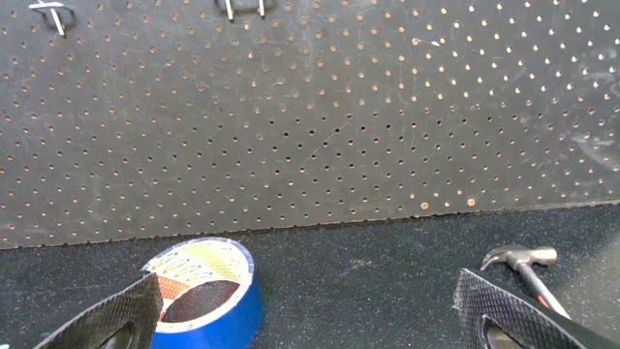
Query: To increase the gap between the blue tape roll @ (225, 329) and the hammer @ (515, 255) by moving only the blue tape roll @ (225, 329), do I sweep it right or left in the image?
Result: Left
Query: Of the blue tape roll @ (225, 329) and the hammer @ (515, 255), how many sit further left in the photo than the hammer @ (515, 255): one or none?
Result: One
